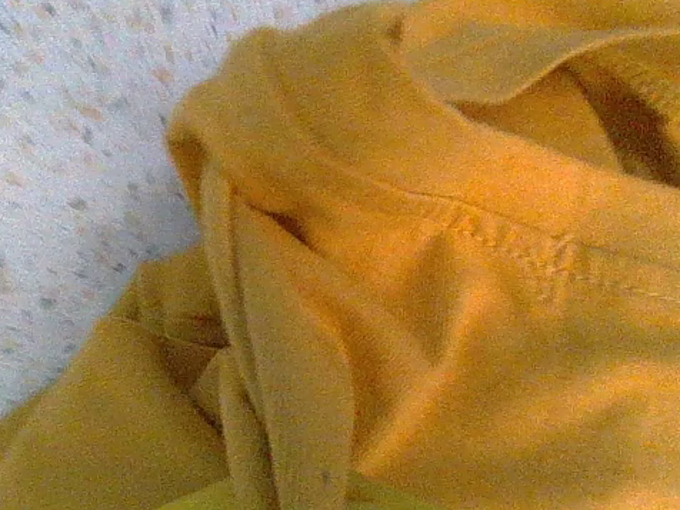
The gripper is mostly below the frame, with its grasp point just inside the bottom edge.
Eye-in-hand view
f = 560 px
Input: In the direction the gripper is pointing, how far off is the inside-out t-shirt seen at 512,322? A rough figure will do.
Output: About 6 cm along the axis.
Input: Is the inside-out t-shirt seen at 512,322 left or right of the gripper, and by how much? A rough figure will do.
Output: From here, 5 cm to the right.
